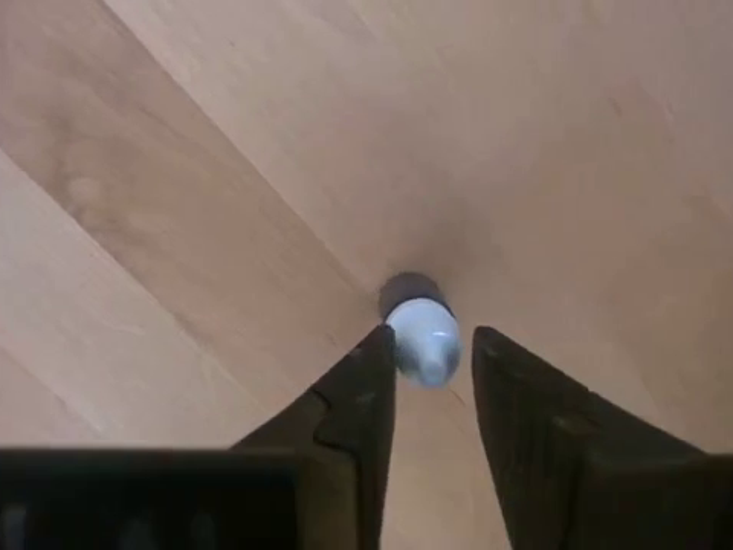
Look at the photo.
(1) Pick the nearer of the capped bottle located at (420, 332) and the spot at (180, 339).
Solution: The capped bottle located at (420, 332) is in front.
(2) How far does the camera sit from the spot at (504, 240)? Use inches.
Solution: Estimated at 5.7 in.
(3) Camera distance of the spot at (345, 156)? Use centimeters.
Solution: 14.0 cm.
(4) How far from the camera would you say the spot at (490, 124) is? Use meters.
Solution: Depth: 0.136 m.
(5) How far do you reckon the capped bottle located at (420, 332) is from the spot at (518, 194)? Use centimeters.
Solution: About 5.3 cm apart.
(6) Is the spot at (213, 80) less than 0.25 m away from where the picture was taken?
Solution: yes
